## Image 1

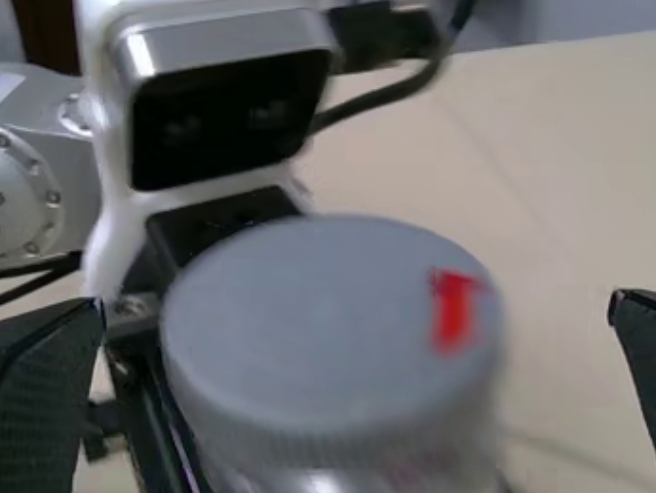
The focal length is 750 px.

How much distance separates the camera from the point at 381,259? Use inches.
Looks like 4.1 in.

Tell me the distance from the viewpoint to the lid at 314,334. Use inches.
Depth: 3.7 in.

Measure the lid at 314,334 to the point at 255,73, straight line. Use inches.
2.5 in

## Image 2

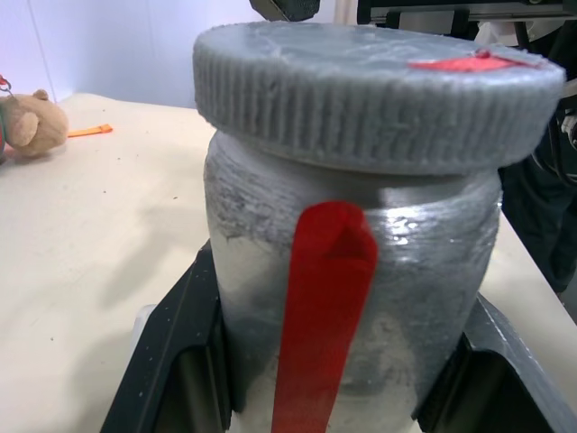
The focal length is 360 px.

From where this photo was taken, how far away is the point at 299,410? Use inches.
Roughly 2.4 in.

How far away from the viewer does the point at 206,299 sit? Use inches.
Somewhere near 2.6 in.

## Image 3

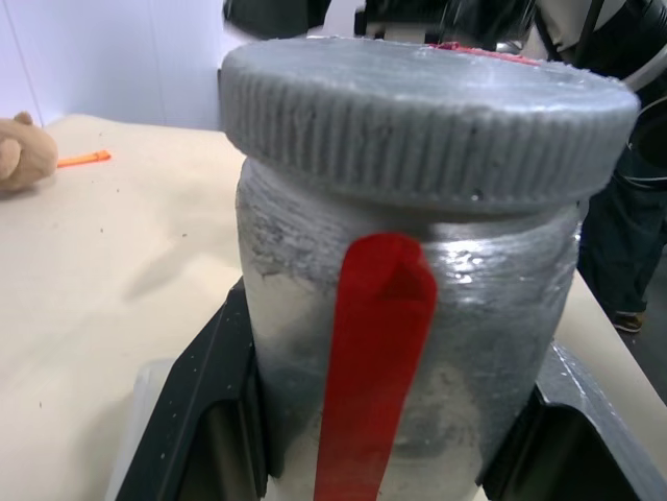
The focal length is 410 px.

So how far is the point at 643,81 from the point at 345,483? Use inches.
About 11.9 in, straight-line.

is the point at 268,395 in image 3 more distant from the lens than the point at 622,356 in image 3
No

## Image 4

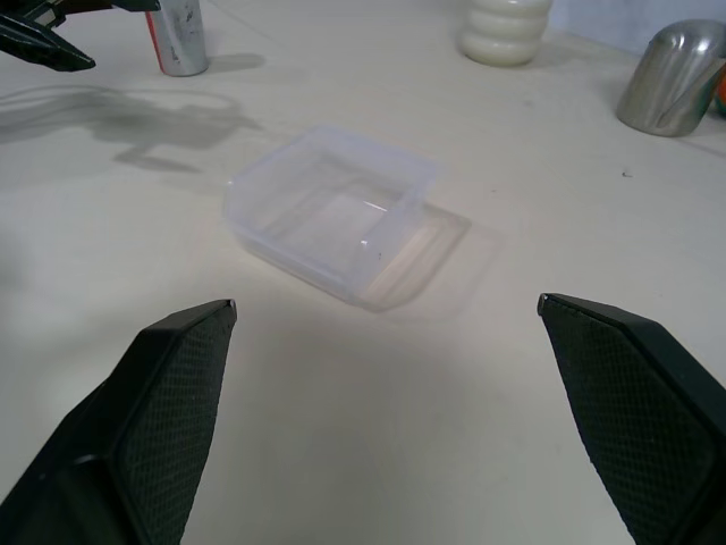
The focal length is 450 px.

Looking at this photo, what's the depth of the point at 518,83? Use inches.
It's 19.9 in away.

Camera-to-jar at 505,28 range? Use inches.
I'd say 20.4 in.

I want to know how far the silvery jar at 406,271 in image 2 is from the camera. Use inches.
Roughly 2.1 in.

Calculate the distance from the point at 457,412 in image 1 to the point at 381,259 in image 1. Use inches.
Around 0.9 in.

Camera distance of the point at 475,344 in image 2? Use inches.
Estimated at 2.4 in.

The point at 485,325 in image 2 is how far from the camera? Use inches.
About 2.5 in from the camera.

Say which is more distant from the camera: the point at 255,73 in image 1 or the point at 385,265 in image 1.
Probably the point at 255,73 in image 1.

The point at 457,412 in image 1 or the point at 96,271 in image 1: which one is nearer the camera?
It looks like the point at 457,412 in image 1 is nearer.

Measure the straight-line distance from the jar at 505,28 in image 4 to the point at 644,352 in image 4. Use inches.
That's roughly 21.8 in.

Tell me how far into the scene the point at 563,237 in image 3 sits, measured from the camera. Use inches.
2.2 in from the camera.

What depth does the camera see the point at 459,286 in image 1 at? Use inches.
Approximately 3.9 in.

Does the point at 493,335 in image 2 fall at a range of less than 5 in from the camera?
Yes

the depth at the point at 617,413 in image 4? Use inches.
Its depth is about 2.9 in.

